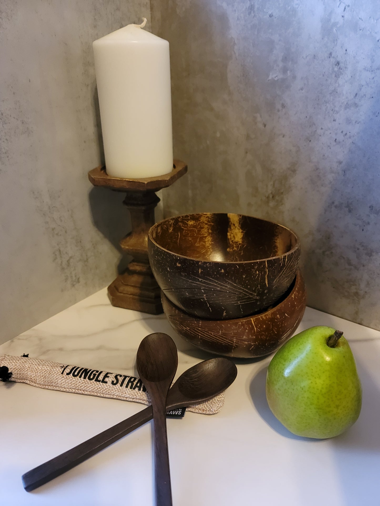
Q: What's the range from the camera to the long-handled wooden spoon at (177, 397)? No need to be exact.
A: ~37 cm.
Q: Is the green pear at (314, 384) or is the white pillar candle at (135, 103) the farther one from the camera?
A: The white pillar candle.
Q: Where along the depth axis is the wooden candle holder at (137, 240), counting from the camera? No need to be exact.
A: ~50 cm.
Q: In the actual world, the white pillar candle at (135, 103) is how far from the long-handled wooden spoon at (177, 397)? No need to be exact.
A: ~26 cm.
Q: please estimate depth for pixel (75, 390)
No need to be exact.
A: ~39 cm.
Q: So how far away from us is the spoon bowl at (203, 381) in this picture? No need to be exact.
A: ~38 cm.
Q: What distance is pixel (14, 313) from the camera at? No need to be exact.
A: ~47 cm.
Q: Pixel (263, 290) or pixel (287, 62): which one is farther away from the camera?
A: Pixel (287, 62).
